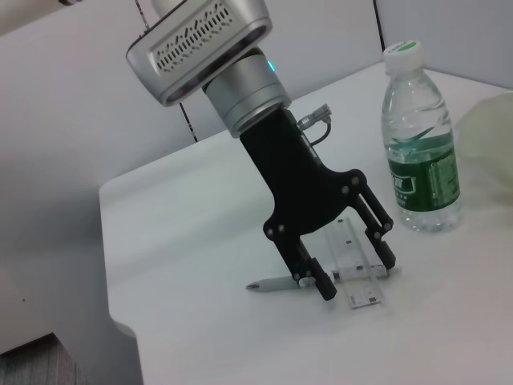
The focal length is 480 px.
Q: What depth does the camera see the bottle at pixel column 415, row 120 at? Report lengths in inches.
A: approximately 16.4 inches
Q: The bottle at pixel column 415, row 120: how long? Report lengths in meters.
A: approximately 0.180 meters
